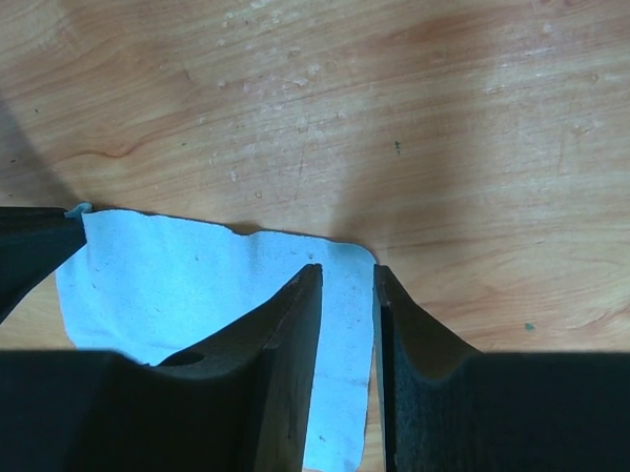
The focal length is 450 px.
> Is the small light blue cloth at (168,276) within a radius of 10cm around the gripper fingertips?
yes
